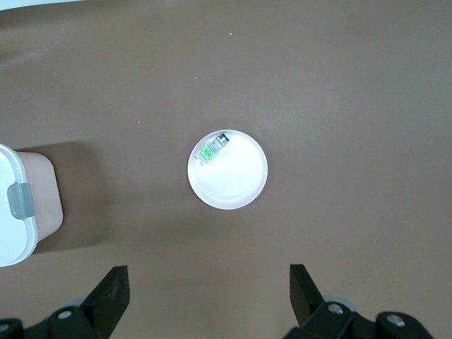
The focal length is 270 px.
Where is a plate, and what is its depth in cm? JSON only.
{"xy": [228, 183], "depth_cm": 64.6}
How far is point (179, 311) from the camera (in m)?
0.679
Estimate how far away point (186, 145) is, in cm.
64.5
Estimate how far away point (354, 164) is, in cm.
64.1
